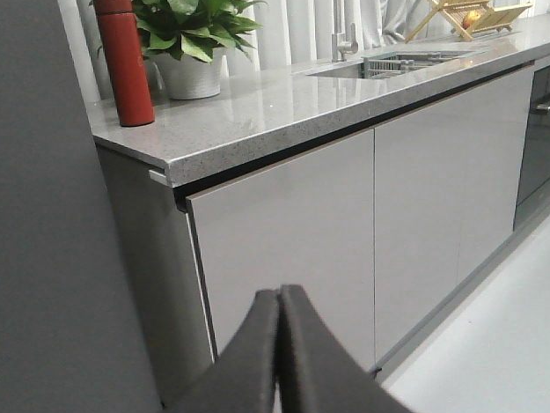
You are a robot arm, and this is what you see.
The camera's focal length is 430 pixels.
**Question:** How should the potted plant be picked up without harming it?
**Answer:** Grip it by the sides of the pot and keep it upright, avoiding the leaves.

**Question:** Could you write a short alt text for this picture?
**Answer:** A robot gripper faces a kitchen counter with pale cabinet fronts and a few items on top.

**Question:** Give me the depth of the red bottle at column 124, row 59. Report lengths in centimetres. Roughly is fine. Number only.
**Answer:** 79

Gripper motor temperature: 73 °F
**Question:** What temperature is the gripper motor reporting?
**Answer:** 73 °F

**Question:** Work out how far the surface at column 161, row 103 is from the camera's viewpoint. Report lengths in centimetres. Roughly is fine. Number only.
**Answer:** 106

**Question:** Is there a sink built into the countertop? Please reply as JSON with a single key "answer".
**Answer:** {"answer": "yes"}

